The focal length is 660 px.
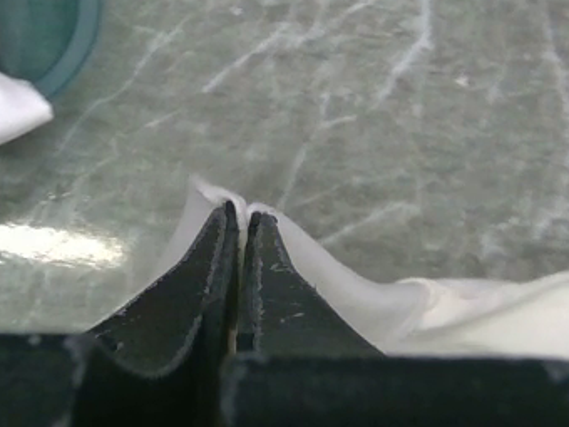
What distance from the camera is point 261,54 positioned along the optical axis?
0.450 m

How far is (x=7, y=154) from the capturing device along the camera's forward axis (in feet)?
1.288

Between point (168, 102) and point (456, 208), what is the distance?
0.213 metres

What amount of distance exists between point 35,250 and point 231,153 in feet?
0.443

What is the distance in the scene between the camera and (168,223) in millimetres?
411

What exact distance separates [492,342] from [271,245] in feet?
1.083

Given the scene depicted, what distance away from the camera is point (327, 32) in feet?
1.531

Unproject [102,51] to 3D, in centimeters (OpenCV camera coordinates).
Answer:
(-11.9, -10.7, 42.0)

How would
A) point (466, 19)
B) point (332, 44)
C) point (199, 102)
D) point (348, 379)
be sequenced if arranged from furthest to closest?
point (466, 19) > point (332, 44) > point (199, 102) > point (348, 379)

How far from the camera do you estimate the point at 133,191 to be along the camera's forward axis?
1.341ft

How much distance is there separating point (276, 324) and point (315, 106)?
379 mm

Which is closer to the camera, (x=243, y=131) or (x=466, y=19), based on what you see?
(x=243, y=131)

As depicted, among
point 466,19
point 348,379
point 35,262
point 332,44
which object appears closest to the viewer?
point 348,379

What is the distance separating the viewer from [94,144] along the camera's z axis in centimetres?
40.8

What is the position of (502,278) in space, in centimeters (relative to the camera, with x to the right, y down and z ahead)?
(15.3, 4.5, 46.6)

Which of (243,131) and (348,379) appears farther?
(243,131)

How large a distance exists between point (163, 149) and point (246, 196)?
0.203 feet

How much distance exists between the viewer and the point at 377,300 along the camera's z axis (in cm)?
40.1

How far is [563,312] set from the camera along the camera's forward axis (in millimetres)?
438

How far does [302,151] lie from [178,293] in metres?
0.354

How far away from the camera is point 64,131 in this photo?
1.326 ft

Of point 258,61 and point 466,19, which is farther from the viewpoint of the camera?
point 466,19

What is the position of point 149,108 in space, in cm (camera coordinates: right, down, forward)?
(-8.8, -6.9, 42.1)
